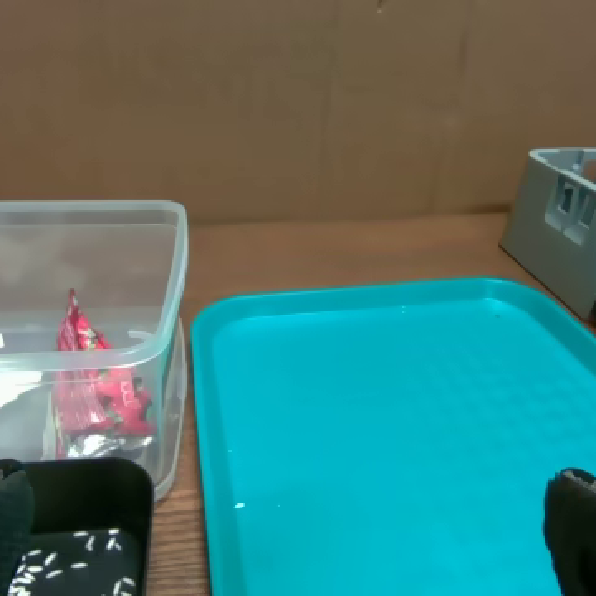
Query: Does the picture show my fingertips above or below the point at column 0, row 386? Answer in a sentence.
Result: In the picture, the fingertips are below the point at column 0, row 386.
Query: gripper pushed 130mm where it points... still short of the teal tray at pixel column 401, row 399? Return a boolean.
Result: True
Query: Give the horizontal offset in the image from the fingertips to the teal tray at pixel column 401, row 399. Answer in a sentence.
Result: Lining my fingers up with the teal tray at pixel column 401, row 399 takes a sideways move of 7.4cm right.
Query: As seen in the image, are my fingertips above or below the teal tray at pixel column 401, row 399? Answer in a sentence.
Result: In the image, the fingertips are below the teal tray at pixel column 401, row 399.
